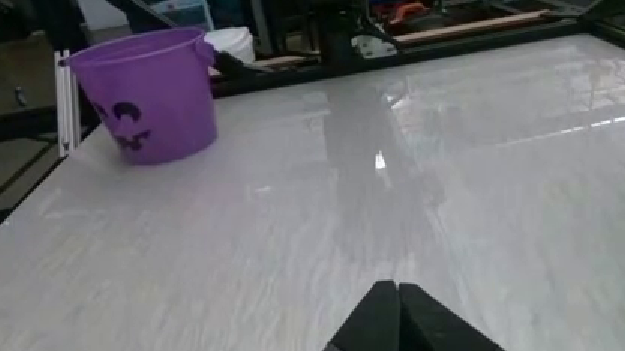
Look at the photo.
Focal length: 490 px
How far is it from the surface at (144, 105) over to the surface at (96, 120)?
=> Approx. 263 mm
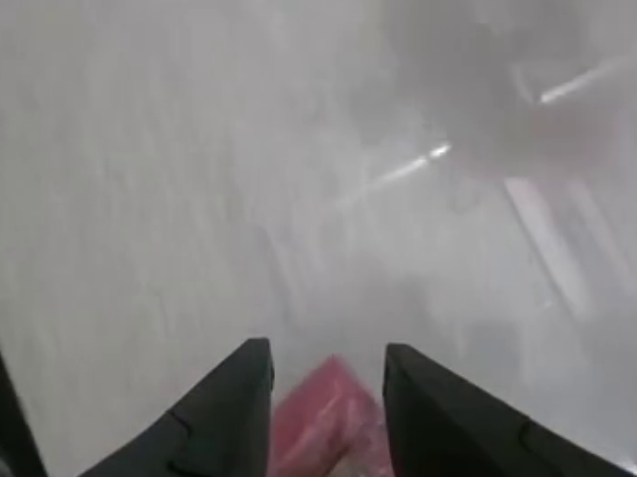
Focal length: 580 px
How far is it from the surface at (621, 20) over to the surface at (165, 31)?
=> Approx. 207 mm
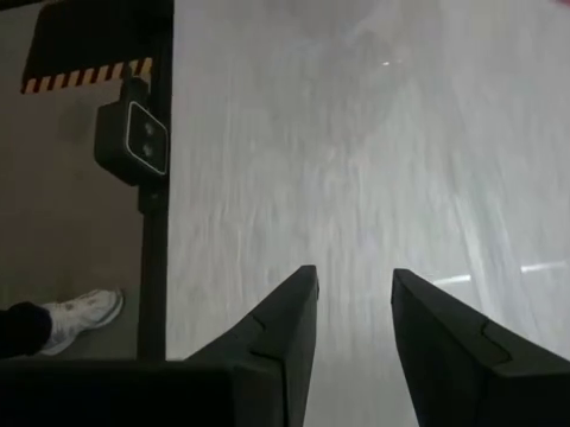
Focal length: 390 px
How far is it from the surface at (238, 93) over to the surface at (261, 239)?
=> Approx. 124 mm
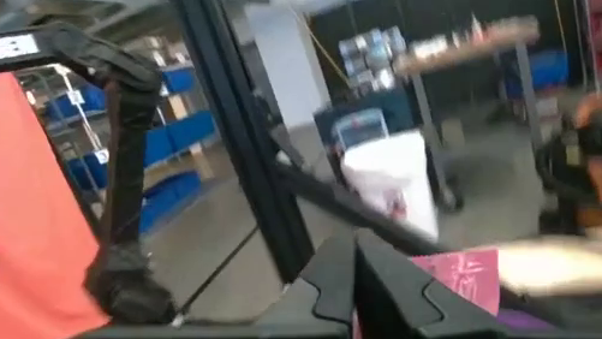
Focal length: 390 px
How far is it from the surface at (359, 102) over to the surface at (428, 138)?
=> Approx. 440 mm
